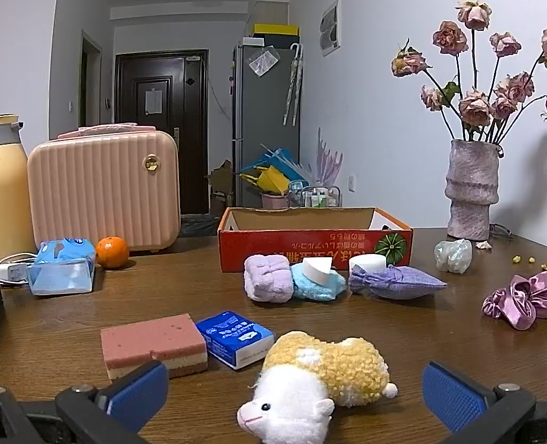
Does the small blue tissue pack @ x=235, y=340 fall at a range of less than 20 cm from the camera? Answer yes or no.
no
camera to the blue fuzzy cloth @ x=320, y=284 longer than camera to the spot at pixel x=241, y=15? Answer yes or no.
no
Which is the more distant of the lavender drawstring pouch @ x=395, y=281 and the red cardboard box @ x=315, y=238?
the red cardboard box
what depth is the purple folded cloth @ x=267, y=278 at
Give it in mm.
about 507 mm
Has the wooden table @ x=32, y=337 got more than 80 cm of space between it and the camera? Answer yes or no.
no
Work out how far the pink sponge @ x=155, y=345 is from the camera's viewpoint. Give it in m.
about 0.350 m
